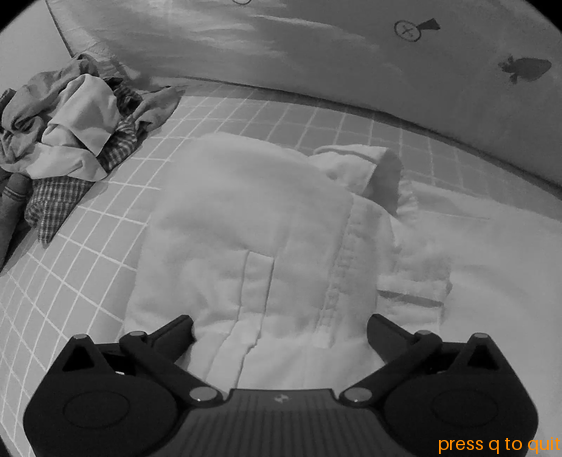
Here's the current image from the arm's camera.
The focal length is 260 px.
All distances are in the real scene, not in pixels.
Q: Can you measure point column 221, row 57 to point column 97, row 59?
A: Around 38.4 cm, point to point.
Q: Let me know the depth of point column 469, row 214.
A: Its depth is about 20.1 cm.
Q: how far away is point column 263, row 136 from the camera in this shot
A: 29.5 cm or so.
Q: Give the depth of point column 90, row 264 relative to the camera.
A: Around 21.8 cm.
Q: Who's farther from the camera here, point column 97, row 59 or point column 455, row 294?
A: Looks like point column 97, row 59.
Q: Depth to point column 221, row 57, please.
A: The depth is 31.2 cm.
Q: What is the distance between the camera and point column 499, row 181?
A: 22.6 cm.
